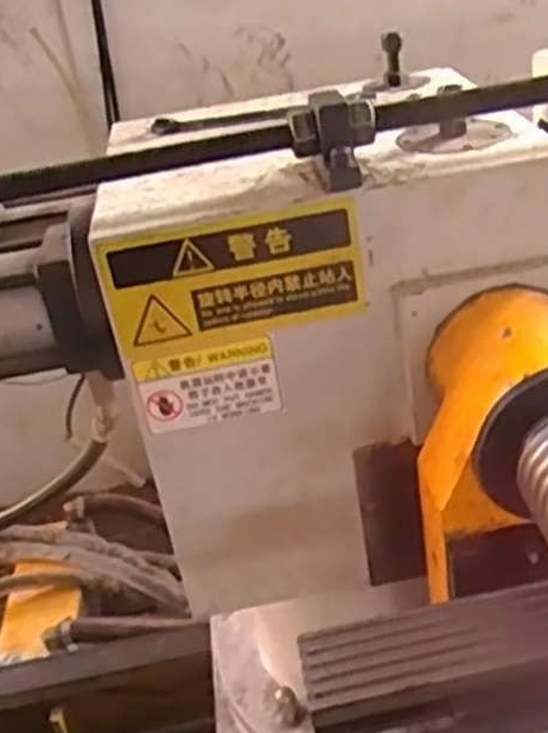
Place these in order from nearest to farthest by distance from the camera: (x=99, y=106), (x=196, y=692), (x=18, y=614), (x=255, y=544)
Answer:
(x=255, y=544) < (x=196, y=692) < (x=18, y=614) < (x=99, y=106)

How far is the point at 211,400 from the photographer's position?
2.391 feet

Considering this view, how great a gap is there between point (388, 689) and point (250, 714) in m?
0.495

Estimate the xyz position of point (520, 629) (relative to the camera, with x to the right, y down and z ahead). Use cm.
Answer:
(17.2, 18.3, 60.2)

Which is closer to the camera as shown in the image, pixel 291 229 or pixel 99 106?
pixel 291 229

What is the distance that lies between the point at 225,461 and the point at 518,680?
303mm

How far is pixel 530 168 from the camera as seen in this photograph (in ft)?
2.141

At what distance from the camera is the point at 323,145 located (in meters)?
0.668

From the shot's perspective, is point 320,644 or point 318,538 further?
point 318,538

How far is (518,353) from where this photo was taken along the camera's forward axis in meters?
0.598

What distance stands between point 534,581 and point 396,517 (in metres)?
0.198

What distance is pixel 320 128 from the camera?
0.658 metres

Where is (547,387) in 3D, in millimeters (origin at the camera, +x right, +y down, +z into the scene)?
(184, 14, 574)

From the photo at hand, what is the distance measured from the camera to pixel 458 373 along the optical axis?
0.645 meters

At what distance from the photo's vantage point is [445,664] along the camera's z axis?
59.2 centimetres

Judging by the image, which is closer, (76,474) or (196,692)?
(76,474)

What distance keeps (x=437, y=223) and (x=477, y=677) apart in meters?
0.331

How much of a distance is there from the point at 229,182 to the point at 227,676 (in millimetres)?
654

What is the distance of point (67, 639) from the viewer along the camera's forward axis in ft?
4.376

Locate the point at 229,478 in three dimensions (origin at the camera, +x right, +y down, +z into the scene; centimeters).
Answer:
(-3.9, 9.8, 77.0)

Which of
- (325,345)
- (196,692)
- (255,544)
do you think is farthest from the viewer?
(196,692)

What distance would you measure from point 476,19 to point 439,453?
1.448 m

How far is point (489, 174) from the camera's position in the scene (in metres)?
0.651
